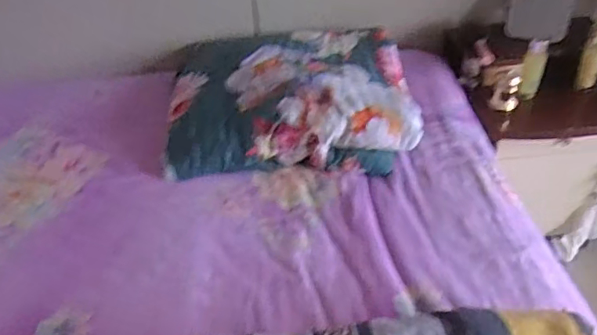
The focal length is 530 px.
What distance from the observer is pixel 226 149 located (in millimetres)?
1101

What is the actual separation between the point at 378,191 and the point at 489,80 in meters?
0.46

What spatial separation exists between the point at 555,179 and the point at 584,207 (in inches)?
5.58

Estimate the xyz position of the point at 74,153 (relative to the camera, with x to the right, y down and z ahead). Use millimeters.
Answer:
(-522, -32, 1233)

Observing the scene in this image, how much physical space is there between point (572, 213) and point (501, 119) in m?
0.34

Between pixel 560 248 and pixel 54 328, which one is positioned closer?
pixel 54 328

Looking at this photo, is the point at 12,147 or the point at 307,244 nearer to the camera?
the point at 307,244

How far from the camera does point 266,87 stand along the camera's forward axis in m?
1.16

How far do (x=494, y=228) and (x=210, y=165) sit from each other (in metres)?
0.58

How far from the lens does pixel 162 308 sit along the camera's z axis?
86.4 cm

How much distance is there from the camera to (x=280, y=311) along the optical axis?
85.1 centimetres

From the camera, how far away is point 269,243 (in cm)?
97.3

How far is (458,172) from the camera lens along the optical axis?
1.06 metres

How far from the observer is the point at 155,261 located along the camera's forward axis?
938 mm

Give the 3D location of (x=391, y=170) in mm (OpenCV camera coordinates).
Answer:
(193, 6, 1095)

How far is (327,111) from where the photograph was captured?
1.08 meters

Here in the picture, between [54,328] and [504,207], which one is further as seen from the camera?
[504,207]

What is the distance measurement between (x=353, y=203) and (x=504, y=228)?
277 millimetres

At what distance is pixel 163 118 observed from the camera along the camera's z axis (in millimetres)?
1267

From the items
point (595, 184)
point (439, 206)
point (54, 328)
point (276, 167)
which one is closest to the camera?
point (54, 328)

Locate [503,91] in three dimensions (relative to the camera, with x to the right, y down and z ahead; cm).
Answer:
(48.8, -18.2, 125.9)

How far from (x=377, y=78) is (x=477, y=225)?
15.79 inches

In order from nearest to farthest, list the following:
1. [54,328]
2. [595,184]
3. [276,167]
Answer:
[54,328], [276,167], [595,184]
